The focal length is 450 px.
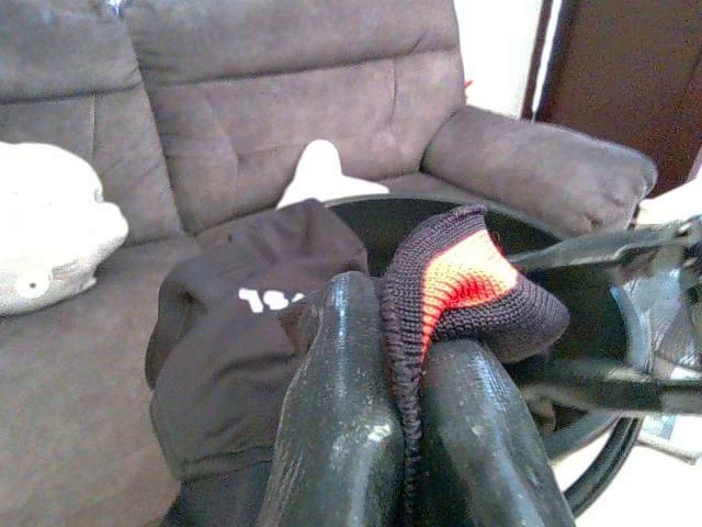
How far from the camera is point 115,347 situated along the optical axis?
68.6 cm

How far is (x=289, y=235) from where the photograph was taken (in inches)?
17.45

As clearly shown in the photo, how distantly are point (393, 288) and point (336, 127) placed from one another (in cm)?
111.2

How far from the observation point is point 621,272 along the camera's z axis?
16.1 cm

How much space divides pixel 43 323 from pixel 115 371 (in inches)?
6.63

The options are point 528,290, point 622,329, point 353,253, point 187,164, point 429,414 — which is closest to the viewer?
point 429,414

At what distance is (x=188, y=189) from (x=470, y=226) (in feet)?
3.319

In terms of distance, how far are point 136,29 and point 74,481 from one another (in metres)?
0.887

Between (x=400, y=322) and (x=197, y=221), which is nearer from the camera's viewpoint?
(x=400, y=322)

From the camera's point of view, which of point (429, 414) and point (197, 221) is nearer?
point (429, 414)

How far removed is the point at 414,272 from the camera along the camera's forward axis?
0.070 m

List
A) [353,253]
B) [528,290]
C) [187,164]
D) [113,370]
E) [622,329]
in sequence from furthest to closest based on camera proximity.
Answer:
1. [187,164]
2. [113,370]
3. [353,253]
4. [622,329]
5. [528,290]

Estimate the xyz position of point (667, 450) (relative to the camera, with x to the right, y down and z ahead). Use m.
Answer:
(0.715, 0.430, 1.012)

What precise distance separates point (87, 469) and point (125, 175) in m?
0.592

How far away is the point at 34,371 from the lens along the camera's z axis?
25.26 inches

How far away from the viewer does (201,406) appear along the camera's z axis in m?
0.248

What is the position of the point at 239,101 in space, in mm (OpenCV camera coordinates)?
(-269, -377, 1041)

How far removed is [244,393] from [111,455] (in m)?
0.496

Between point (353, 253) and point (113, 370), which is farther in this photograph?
point (113, 370)

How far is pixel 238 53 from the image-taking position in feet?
3.398

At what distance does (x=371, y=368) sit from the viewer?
6.1 centimetres

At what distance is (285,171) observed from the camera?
3.499 ft

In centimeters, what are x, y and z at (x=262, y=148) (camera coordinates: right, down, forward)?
(-21.6, -26.7, 104.9)
